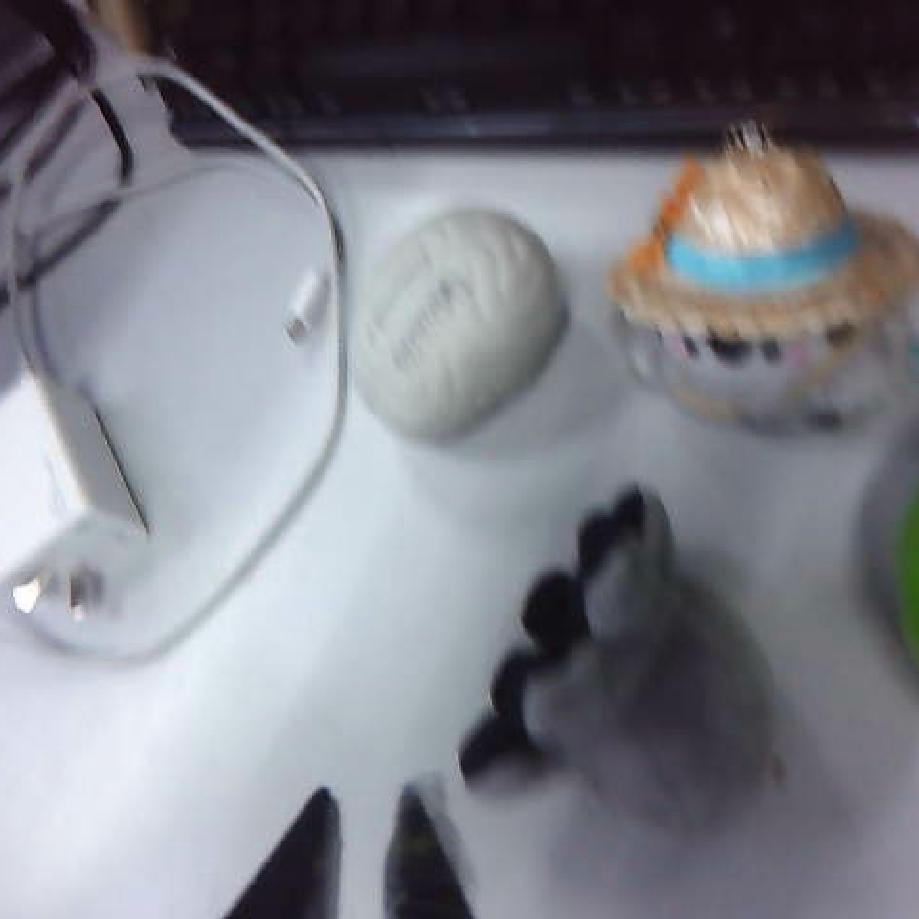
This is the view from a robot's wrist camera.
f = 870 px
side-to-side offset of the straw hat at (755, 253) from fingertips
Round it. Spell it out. Right eight centimetres
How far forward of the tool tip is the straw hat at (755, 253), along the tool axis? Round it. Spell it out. Thirteen centimetres
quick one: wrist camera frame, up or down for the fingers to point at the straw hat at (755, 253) Up
